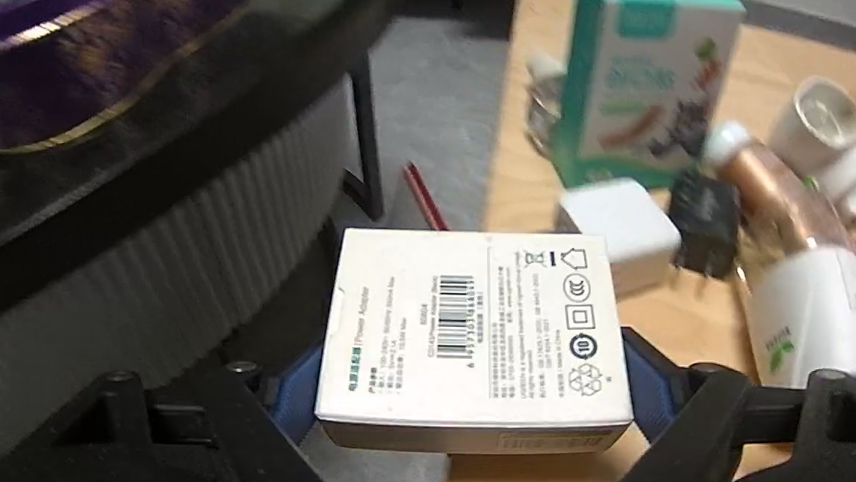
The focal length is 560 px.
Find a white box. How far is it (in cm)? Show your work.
Pixel: (474, 337)
Edges: (325, 340), (625, 346)
Apparent size = sqrt((625 - 325)^2 + (346 - 340)^2) = 300 px
Physical size: about 7.2 cm
Distance from the camera = focal length * physical size / apparent size = 560 * 7.2 / 300 = 13.4 cm
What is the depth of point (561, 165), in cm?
26.5
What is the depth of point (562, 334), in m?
0.131
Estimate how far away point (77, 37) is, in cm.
16.1
